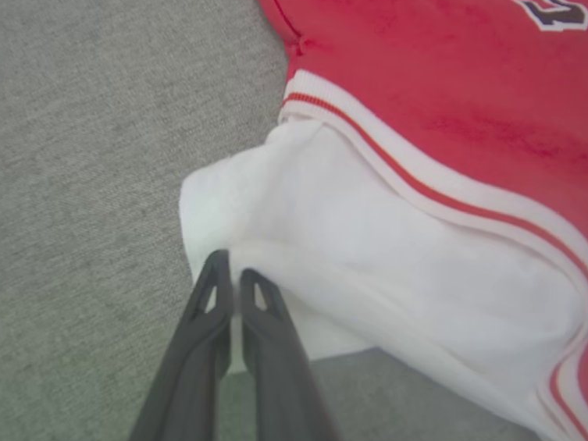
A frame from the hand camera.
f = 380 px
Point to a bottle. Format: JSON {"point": null}
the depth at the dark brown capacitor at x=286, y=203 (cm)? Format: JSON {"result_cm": null}
